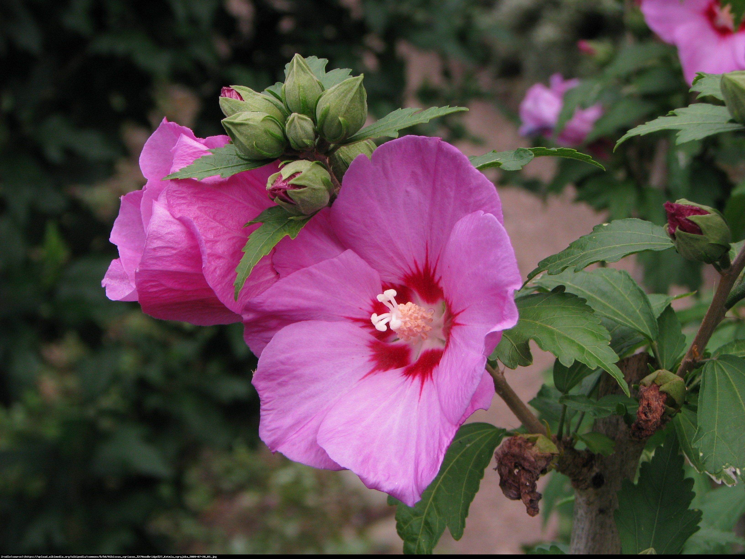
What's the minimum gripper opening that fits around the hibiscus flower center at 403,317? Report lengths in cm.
1.0 centimetres.
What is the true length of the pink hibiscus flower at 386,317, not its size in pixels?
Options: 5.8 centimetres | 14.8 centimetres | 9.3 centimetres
9.3 centimetres
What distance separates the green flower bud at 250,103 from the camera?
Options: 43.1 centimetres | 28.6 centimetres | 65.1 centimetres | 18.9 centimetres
28.6 centimetres
